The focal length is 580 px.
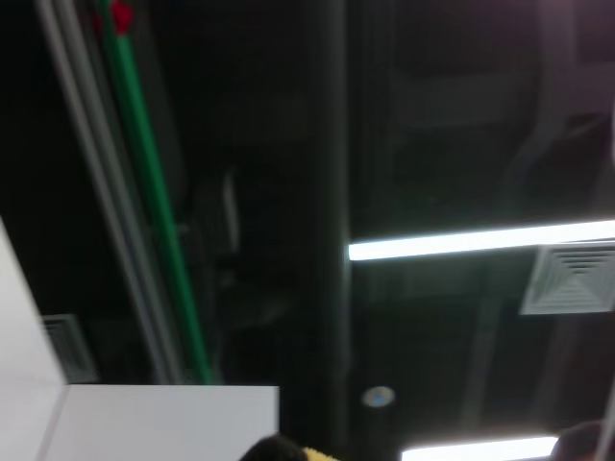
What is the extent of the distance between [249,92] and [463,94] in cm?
52.3

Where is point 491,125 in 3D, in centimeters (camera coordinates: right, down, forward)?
(44.5, -25.3, 137.7)

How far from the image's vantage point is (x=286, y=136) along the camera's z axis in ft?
5.09

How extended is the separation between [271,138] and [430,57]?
467 mm

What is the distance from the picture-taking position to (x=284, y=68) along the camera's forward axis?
143.2cm

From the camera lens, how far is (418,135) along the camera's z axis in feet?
4.71

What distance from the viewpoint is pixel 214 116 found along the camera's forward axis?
154.1cm

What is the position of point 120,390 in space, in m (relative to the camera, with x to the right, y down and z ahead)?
(-0.321, 0.280, 1.050)

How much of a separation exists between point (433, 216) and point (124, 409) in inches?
36.27

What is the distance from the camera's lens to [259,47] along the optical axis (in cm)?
140.7

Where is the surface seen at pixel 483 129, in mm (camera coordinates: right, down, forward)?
(430, -246, 1388)

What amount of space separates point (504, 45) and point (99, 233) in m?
1.20

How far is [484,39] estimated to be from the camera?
1.26 metres

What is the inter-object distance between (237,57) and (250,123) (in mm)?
180

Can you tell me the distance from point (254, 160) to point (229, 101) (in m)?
0.19

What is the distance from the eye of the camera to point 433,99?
136.9cm

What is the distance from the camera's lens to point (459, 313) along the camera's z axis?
6.505ft

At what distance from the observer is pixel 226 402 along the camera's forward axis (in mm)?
1043
